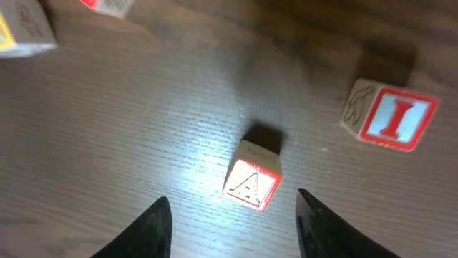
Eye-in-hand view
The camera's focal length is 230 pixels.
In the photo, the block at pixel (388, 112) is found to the right of the gripper.
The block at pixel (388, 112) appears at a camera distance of 11.7 cm.
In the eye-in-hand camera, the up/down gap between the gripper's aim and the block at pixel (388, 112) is 3.0 cm up.
